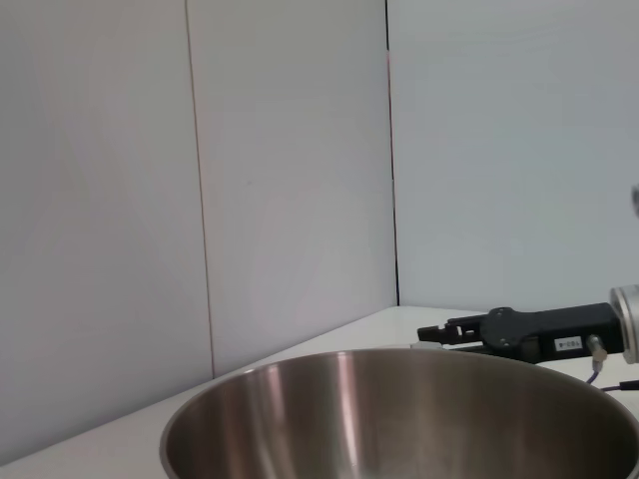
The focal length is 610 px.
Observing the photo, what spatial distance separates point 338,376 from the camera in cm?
40.1

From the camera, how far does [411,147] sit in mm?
918

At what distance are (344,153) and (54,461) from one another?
1.737 feet

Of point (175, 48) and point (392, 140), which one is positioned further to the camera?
point (392, 140)

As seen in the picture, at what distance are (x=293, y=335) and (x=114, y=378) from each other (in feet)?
0.831

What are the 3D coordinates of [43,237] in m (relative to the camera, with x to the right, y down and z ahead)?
(-0.222, -0.004, 0.506)

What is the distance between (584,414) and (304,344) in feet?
1.562

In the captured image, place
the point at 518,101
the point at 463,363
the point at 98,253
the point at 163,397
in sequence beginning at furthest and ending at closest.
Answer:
the point at 518,101, the point at 163,397, the point at 98,253, the point at 463,363

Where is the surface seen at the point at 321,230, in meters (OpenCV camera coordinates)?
(0.012, -0.016, 0.803)

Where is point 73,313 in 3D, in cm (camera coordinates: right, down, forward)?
(-20.6, 6.2, 52.8)

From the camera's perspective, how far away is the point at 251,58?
0.695 metres

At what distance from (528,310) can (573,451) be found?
1.789 feet

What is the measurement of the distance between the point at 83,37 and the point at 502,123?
544 mm

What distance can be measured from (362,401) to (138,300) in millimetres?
274

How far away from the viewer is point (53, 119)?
0.511 m

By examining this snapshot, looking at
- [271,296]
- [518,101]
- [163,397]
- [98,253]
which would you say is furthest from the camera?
[518,101]

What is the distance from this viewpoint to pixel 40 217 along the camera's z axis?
1.653 feet

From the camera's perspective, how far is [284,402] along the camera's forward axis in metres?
0.384

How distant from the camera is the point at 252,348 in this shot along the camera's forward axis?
0.704 m

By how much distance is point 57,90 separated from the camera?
0.514 meters

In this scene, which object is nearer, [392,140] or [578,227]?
[578,227]

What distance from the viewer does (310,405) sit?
15.37 inches

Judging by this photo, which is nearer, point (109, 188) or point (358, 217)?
point (109, 188)
